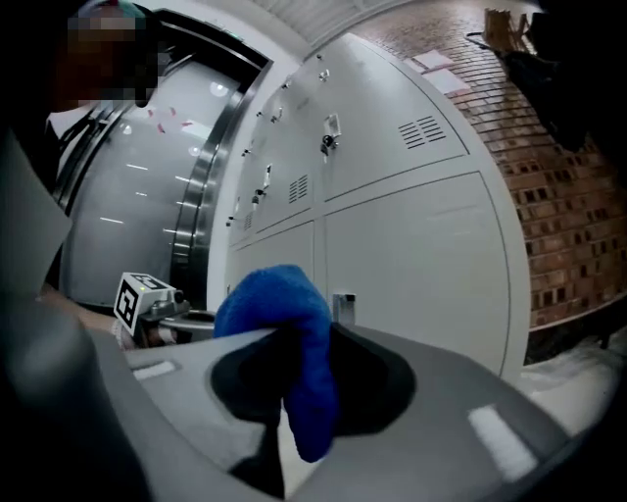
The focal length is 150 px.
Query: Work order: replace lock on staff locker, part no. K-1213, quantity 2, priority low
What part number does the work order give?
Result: The part number given is K-1213.
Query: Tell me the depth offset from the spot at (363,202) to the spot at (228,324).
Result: Looks like -151mm.
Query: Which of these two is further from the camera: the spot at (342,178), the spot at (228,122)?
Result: That would be the spot at (228,122).
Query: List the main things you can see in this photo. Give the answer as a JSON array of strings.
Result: ["blue cloth", "gripper jaws", "pale lockers", "brick-patterned surface", "box with black-and-white markers", "person"]
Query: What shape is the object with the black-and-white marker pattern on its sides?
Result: A small cube or box
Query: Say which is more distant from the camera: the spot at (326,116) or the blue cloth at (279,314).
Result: the spot at (326,116)
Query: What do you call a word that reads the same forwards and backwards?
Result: A word that reads the same forwards and backwards is called a palindrome.
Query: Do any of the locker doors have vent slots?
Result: Yes, some of the locker doors have vent slots.
